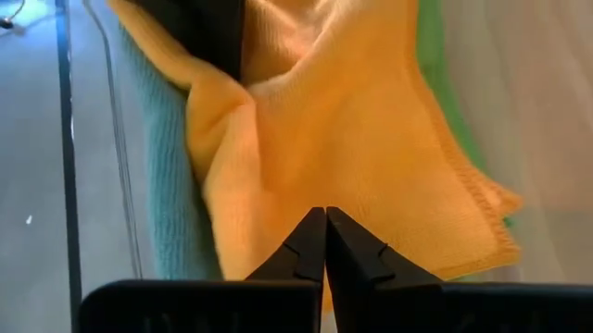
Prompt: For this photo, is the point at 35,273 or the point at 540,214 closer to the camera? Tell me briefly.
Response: It looks like the point at 540,214 is nearer.

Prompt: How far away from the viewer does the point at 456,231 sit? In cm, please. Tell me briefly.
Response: Maybe 13.5 cm.

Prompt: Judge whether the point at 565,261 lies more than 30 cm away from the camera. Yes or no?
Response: No.

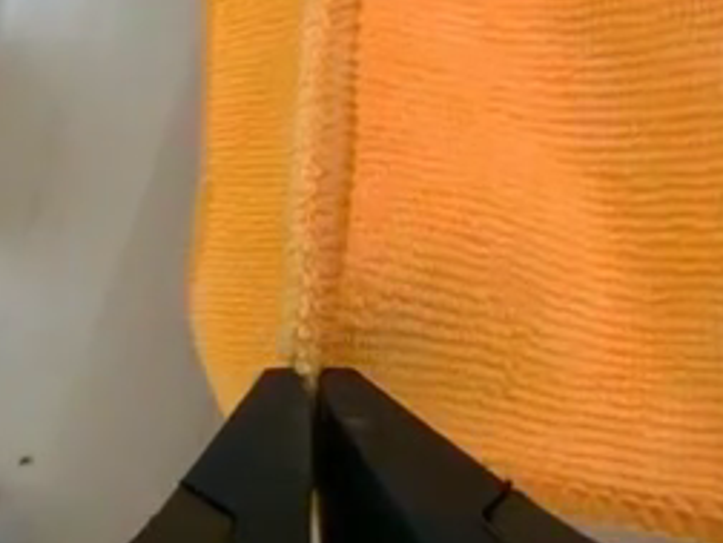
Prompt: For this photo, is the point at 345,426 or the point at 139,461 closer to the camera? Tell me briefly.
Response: It looks like the point at 345,426 is nearer.

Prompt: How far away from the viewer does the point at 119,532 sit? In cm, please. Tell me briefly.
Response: Maybe 23.8 cm.

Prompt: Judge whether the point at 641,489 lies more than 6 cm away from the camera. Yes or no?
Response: Yes.

